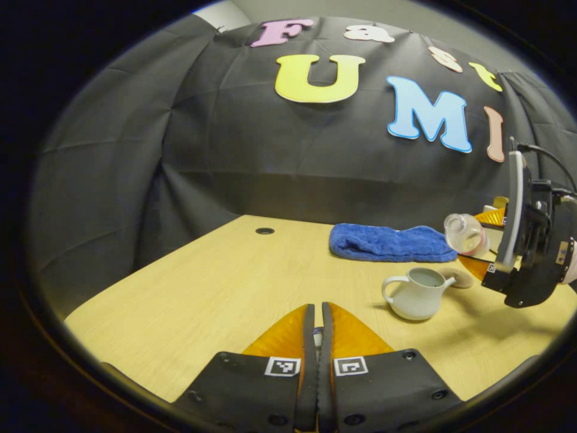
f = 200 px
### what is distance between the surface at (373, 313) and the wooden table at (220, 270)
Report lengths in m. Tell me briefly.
About 0.292 meters apart.

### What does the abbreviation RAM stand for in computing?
Random access memory

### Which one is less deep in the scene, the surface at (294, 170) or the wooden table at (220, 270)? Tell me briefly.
The wooden table at (220, 270) is closer to the camera.

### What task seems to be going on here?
Handling a cup and pitcher, perhaps for pouring

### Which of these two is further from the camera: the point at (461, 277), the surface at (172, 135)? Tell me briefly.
The surface at (172, 135) is further away.

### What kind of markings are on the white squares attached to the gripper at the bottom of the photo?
They have black-and-white square patterns like small coded tags.

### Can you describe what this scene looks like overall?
A light wooden table stands in front of a black cloth backdrop decorated with colourful cut-out letters. A pale pitcher with a handle and a folded blue cloth are on the table. A gripper with orange fingers is at the bottom, and another gripper on the right is holding a clear cup-like object.

